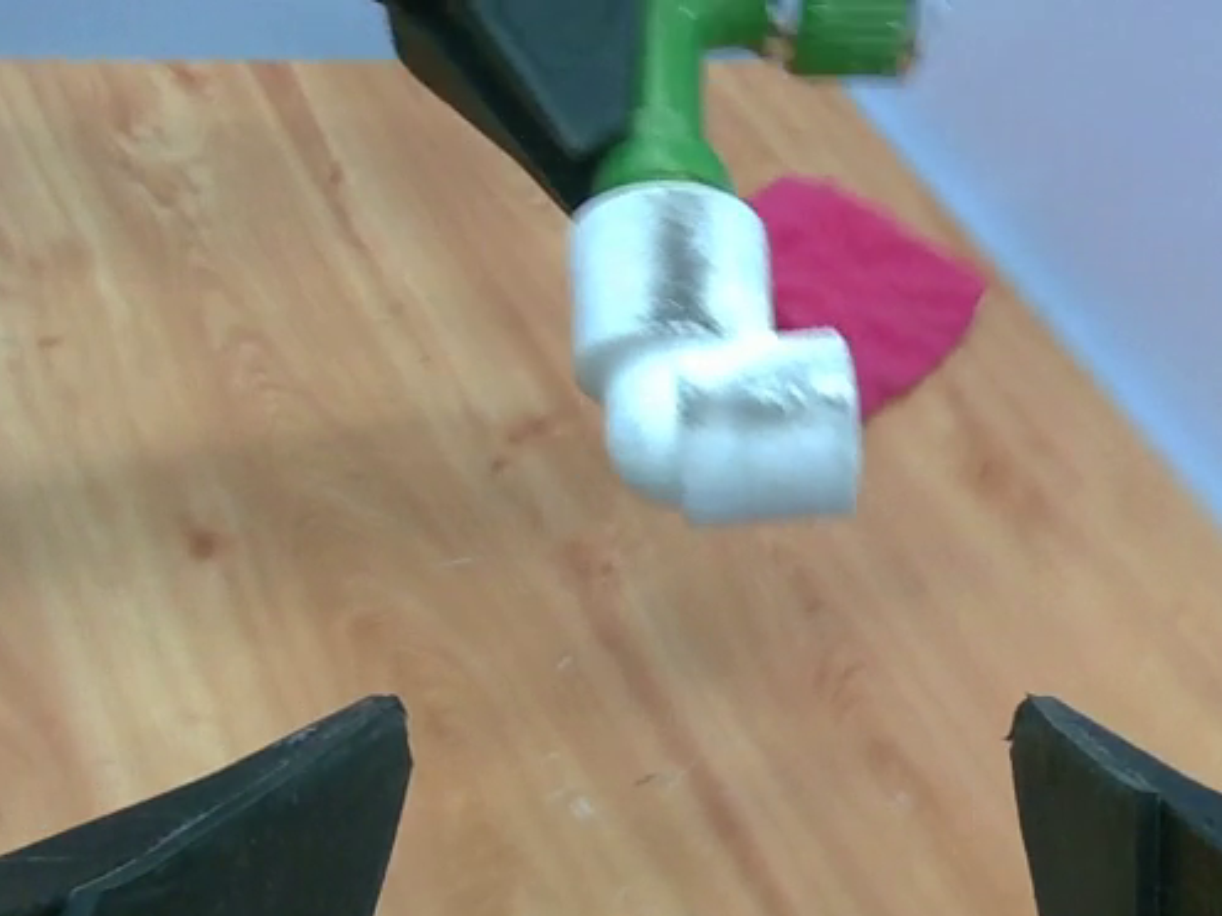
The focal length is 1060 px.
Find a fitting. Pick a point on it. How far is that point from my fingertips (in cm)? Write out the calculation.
Where the fingertips would meet: at (706, 726), depth ≈ 14.9 cm
Fitting: at (724, 393), depth ≈ 17.6 cm
Forward = object depth - fingertip depth = 17.6 - 14.9 = 2.7 cm
Right of the fingertips ≈ 0.2 cm
Down from the fingertips ≈ -5.1 cm
Total distance = sqrt(forward^2 + right^2 + down^2) = sqrt(2.7^2 + 0.2^2 + (-5.1)^2) = 5.8 cm
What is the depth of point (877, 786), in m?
0.497
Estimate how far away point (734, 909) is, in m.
0.439
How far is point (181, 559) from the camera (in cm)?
44.5
